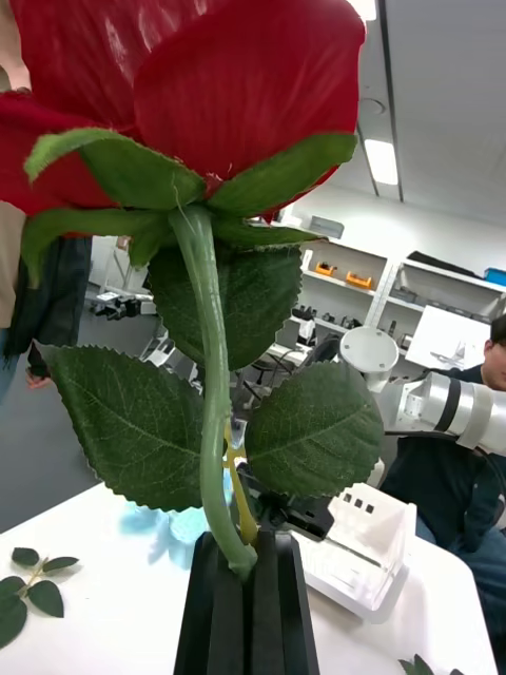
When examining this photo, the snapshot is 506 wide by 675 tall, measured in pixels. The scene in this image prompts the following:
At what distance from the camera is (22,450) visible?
84.49 inches

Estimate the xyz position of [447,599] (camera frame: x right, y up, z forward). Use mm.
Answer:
(374, -499, 777)

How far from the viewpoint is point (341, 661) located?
568 mm

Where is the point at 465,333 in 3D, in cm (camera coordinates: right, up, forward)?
(148.2, 2.7, 284.0)

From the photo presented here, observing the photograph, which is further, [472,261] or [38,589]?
[472,261]

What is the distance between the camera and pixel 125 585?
1.901 ft

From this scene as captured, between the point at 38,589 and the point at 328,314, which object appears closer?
the point at 38,589

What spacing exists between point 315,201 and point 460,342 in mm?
3697

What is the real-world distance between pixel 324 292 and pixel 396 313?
39.76 inches

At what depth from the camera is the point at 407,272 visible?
5.418 metres

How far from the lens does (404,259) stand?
5.398 meters

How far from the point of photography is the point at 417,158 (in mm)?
4240

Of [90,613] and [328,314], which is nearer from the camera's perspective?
[90,613]

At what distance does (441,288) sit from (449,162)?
167.7cm

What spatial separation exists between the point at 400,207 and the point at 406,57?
9.335 feet

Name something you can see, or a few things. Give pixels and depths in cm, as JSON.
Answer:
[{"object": "white slotted box", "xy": [364, 550], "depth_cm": 83.5}]

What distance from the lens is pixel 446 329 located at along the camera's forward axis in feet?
9.511

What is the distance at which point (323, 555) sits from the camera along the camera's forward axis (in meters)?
0.779
